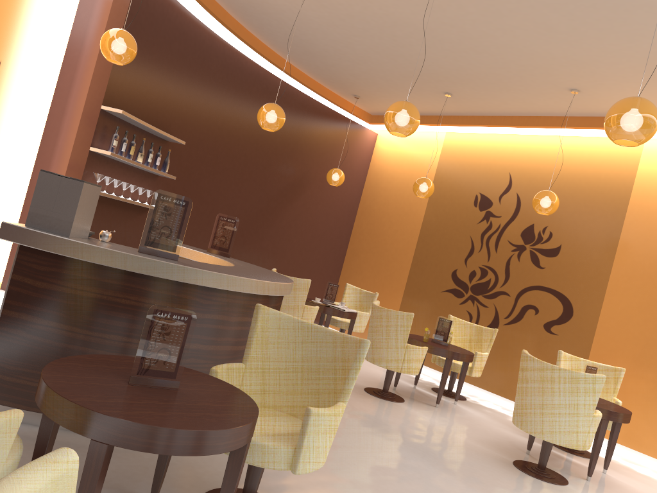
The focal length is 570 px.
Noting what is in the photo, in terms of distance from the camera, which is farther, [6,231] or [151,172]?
[151,172]

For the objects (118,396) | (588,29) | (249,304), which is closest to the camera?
(118,396)

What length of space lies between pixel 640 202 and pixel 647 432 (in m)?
2.79

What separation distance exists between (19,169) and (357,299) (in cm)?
526

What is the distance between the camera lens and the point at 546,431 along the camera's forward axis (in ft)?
15.7

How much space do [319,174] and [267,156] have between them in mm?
1251

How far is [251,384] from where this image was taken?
321 cm

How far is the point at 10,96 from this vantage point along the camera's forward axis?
5.63 meters

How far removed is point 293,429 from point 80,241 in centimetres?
159

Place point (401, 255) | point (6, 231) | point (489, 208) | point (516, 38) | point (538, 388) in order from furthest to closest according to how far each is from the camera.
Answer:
point (401, 255), point (489, 208), point (516, 38), point (538, 388), point (6, 231)

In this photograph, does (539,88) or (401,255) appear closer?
(539,88)

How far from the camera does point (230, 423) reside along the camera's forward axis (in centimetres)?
215

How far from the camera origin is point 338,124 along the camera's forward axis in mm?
9862

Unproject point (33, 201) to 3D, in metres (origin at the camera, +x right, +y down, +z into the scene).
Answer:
(-1.72, -0.26, 3.31)

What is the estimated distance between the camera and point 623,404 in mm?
6859

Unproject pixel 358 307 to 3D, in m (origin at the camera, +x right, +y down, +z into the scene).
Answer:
(0.50, 1.00, 9.28)

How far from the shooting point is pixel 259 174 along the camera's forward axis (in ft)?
28.7

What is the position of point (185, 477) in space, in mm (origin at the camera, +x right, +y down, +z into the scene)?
(-789, 1274, 3143)

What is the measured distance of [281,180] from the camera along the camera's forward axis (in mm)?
9141

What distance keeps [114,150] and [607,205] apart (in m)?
6.10

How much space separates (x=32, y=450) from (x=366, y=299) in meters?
6.63

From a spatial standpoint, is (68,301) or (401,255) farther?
(401,255)

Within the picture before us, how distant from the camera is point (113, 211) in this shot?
6510 millimetres
